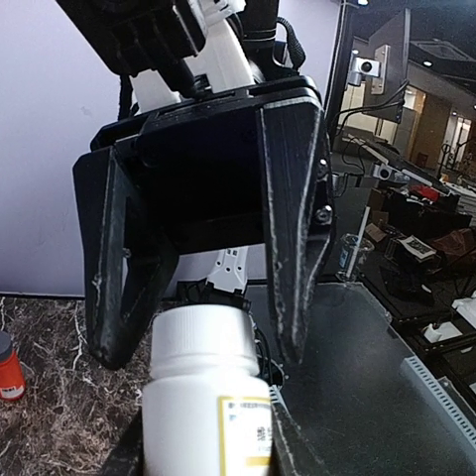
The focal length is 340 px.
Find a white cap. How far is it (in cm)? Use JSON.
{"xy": [204, 331], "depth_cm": 7.9}
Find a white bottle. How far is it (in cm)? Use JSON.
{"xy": [206, 412], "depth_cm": 6.6}
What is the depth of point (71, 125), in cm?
61.1
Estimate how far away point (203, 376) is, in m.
0.071
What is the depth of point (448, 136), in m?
3.968
